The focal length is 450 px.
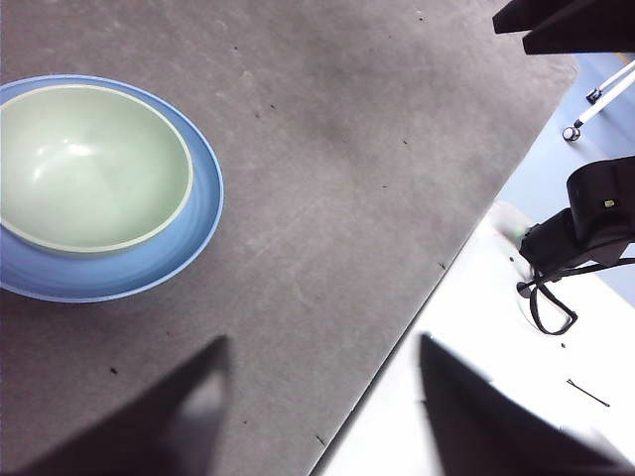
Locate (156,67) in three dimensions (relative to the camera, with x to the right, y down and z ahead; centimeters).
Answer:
(-16.4, -16.6, 44.0)

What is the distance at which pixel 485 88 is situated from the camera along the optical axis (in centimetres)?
67.2

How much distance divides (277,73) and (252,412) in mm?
356

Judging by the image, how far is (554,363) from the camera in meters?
0.477

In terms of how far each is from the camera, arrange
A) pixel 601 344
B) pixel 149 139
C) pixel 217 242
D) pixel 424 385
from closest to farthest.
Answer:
pixel 424 385
pixel 149 139
pixel 217 242
pixel 601 344

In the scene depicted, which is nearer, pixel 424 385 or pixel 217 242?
pixel 424 385

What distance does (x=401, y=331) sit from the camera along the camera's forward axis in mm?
420

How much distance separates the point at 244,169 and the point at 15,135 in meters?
0.182

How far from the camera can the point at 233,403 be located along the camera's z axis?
333mm

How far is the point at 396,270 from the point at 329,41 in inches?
12.38

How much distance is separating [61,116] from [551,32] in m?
0.333

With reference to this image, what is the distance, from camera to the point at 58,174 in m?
0.325

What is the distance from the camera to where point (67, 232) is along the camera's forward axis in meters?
0.324

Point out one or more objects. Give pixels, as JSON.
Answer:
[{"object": "cable", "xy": [569, 272]}]

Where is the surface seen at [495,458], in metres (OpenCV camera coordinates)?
(0.028, 0.037, 0.075)

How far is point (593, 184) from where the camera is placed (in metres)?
0.442

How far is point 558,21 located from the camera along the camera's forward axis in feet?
0.902

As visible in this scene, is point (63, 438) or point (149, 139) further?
point (149, 139)
